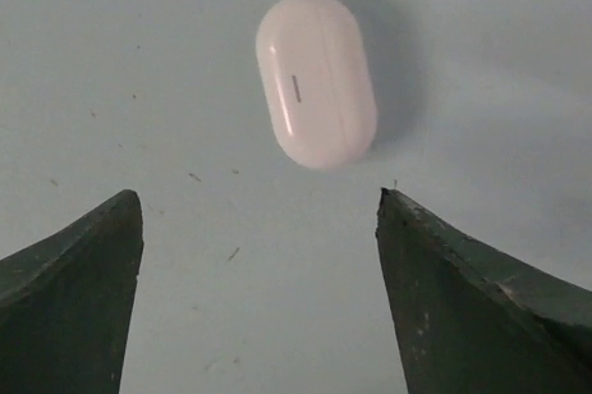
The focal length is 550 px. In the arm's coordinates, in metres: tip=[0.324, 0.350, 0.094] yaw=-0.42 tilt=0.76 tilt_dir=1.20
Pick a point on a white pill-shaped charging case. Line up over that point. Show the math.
White pill-shaped charging case: pixel (310, 47)
Spot straight below the gripper: (268, 156)
Gap right in the picture ≈ 0.015 m
Gap up in the picture ≈ 0.044 m
Picture right, in the arm's axes = (cos(yaw), sin(yaw)) = (cos(-0.42), sin(-0.42)) = (0.913, -0.408)
Picture up, in the arm's axes = (-sin(yaw), cos(yaw)) = (0.408, 0.913)
Move = gap right × picture right + gap up × picture up = 0.015 × (0.913, -0.408) + 0.044 × (0.408, 0.913) = (0.032, 0.034) m
Goal = tip + move = (0.324, 0.350) + (0.032, 0.034) = (0.356, 0.384) m
Distance to move = √(0.032² + 0.034²) = 0.047 m
Lined up already (within 0.02 m)? 0.047 ≥ 0.02, so no
